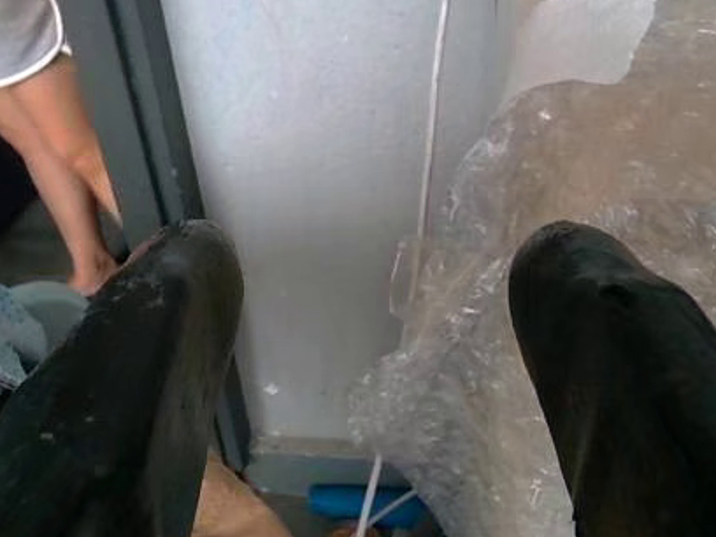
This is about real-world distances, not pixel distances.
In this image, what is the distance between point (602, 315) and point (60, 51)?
860mm

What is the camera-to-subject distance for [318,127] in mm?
732

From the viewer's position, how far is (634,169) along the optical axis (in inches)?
5.71

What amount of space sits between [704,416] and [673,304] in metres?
0.014

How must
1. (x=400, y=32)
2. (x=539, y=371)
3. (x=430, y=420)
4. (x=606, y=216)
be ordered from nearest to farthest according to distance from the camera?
(x=539, y=371) < (x=606, y=216) < (x=430, y=420) < (x=400, y=32)

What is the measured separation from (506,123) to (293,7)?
1.770 feet

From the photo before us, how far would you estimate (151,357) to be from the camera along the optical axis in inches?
2.66

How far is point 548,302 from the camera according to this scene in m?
0.093

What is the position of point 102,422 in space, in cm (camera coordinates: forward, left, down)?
(6.1, 2.2, 1.3)

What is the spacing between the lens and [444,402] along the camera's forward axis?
180mm

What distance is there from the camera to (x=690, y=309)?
75 millimetres

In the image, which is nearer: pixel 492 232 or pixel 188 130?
pixel 492 232

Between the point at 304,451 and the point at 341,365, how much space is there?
171mm

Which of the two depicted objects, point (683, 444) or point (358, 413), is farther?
point (358, 413)

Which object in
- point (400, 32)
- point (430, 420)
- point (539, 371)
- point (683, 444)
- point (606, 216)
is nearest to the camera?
point (683, 444)

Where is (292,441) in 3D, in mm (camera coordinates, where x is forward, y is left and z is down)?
(1052, 96, 249)

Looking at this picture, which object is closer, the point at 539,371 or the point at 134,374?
the point at 134,374

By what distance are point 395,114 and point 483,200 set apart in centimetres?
55.9

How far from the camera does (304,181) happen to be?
778 mm

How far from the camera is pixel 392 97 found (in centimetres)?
69.7

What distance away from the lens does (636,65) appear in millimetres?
161

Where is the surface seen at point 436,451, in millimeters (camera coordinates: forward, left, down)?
(191, -20, 47)

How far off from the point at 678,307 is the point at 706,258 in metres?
0.065
